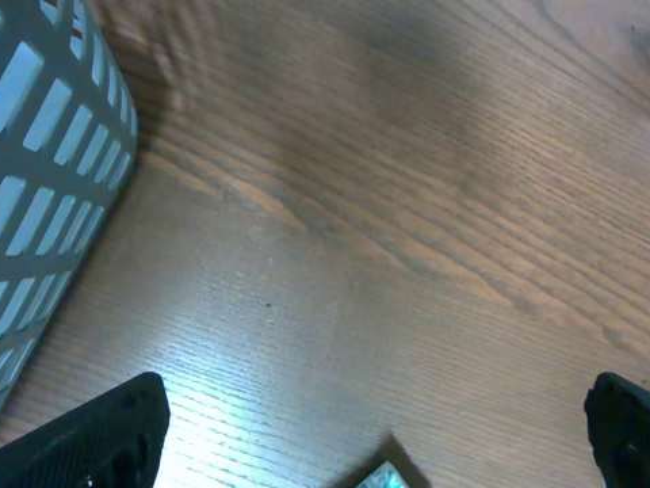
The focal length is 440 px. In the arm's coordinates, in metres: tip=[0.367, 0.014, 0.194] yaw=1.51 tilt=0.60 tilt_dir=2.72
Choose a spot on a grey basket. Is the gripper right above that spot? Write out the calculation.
Grey basket: at (37, 121)
Going straight down, the gripper lands at: (298, 322)
Gap right in the picture ~ -0.093 m
Gap up in the picture ~ 0.073 m
Picture right, in the arm's axes = (cos(yaw), sin(yaw)) = (cos(1.51), sin(1.51)) = (0.061, 0.998)
Picture up, in the arm's axes = (-sin(yaw), cos(yaw)) = (-0.998, 0.061)
Move = gap right * picture right + gap up * picture up = -0.093 * (0.061, 0.998) + 0.073 * (-0.998, 0.061) = (-0.079, -0.088) m
New position = tip + move = (0.367, 0.014) + (-0.079, -0.088) = (0.288, -0.074) m
Length of the move = sqrt((-0.079)**2 + (-0.088)**2) = 0.118 m
Lined up (within 0.02 m)? 0.118 >= 0.02, so no
